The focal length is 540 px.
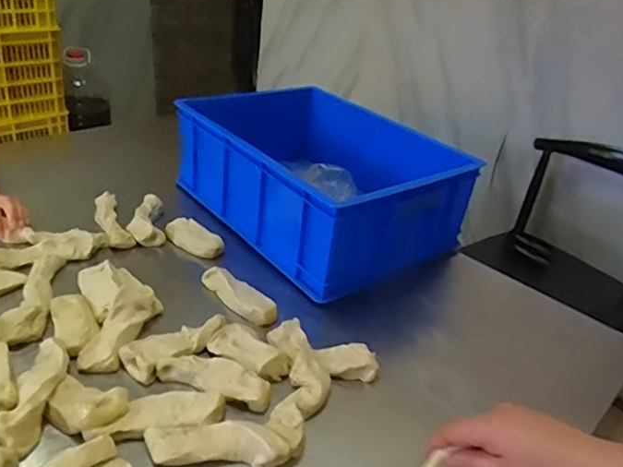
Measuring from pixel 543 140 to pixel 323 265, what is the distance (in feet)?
2.654

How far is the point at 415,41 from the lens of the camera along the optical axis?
5.205 ft

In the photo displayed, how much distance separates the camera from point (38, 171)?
7.042 feet

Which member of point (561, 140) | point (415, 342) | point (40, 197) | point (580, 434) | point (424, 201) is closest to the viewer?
point (580, 434)

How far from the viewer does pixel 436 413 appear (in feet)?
2.187

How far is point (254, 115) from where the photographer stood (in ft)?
3.814

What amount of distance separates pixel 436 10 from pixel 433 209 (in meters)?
0.866

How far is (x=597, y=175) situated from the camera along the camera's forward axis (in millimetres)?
1289

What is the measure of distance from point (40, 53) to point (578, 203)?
188.1 cm

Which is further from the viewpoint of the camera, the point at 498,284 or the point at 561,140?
the point at 561,140

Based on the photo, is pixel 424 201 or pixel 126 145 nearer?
pixel 424 201

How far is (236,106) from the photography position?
114.8 cm

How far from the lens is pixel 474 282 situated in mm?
904

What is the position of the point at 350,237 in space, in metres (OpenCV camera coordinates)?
(0.056, 0.006, 0.777)

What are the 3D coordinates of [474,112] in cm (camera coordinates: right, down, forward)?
(45.5, -33.8, 150.4)

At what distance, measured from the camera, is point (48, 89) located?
2.076 meters

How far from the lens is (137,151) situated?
2.545 m

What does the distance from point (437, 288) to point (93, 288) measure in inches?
20.81

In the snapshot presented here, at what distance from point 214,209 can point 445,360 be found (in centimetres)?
49.6

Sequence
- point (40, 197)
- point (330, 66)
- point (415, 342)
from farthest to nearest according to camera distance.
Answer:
1. point (40, 197)
2. point (330, 66)
3. point (415, 342)

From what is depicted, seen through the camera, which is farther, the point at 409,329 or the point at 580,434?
the point at 409,329

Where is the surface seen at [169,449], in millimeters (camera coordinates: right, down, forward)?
(-147, 222, 555)

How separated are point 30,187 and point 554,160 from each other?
6.205 ft
